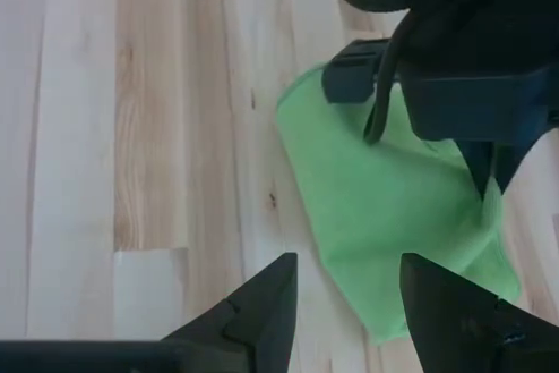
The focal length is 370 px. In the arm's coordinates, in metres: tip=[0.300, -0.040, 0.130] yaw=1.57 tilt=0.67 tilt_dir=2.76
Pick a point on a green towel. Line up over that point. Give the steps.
Green towel: at (393, 200)
Going straight down, the gripper lands at: (270, 283)
Error right in the picture ≈ 0.071 m
Error up in the picture ≈ 0.052 m
Picture right, in the arm's axes = (cos(yaw), sin(yaw)) = (cos(1.57), sin(1.57)) = (0.001, 1.000)
Picture up, in the arm's axes = (-sin(yaw), cos(yaw)) = (-1.000, 0.001)
Move = error right × picture right + error up × picture up = 0.071 × (0.001, 1.000) + 0.052 × (-1.000, 0.001) = (-0.052, 0.071) m
New position = tip + move = (0.300, -0.040) + (-0.052, 0.071) = (0.248, 0.031) m
Length of the move = √((-0.052)² + 0.071²) = 0.088 m
Lined up before moving (within 0.02 m)? 0.088 ≥ 0.02, so no
